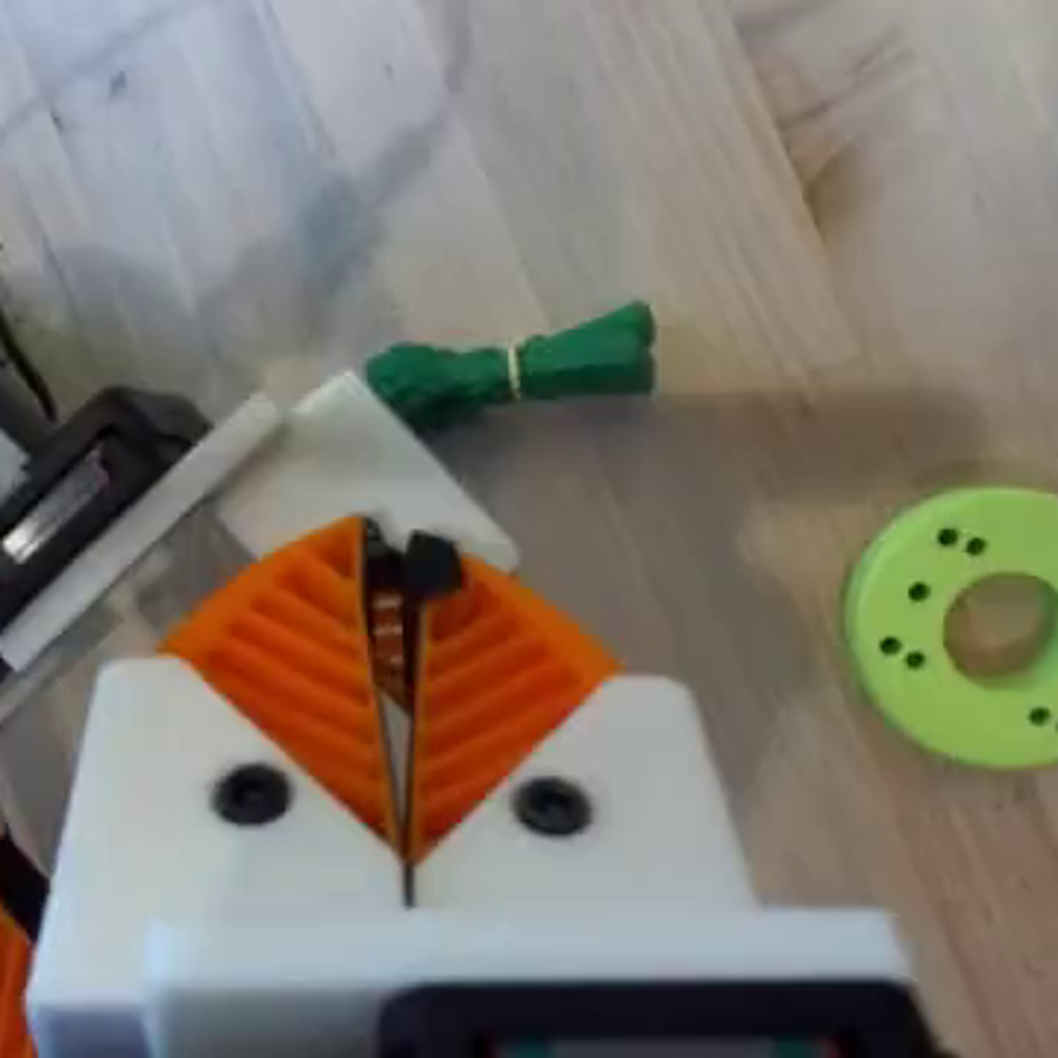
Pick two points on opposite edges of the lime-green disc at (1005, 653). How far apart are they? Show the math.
True size ≈ 8.8 cm
Edges: (1005, 489), (1005, 768)
Size in the image = 768 - 489 = 279 px
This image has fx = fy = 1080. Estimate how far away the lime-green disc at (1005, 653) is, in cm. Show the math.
Depth = focal length × true size / size in the image = 1080 × 8.8 / 279 = 34.1 cm
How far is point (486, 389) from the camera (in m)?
0.350
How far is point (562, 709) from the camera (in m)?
0.163
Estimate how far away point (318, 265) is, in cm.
38.0
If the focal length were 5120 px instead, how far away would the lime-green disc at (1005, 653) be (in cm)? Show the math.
Depth = focal length × true size / size in the image = 5120 × 8.8 / 279 = 161.5 cm
